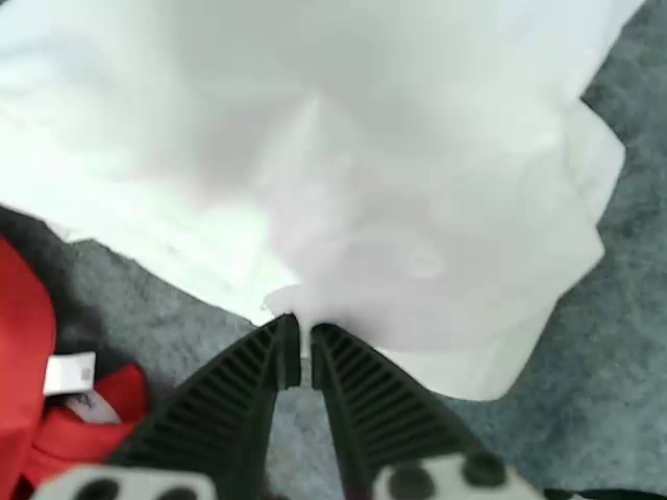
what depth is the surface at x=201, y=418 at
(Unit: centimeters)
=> approx. 9.0 cm
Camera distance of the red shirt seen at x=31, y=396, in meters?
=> approx. 0.160 m
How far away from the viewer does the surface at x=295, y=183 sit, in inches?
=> approx. 5.6 in
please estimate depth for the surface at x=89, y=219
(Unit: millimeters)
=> approx. 144 mm
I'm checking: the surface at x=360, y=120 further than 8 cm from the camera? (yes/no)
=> yes
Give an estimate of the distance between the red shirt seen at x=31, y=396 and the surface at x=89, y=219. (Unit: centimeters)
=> approx. 6.7 cm
